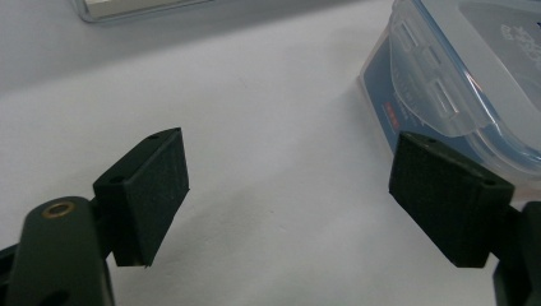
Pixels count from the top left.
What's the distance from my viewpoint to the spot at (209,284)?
approximately 12.1 centimetres
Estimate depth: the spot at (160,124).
approximately 15.6 centimetres
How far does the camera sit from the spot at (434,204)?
approximately 8.5 centimetres
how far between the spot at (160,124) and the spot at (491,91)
approximately 16.3 centimetres
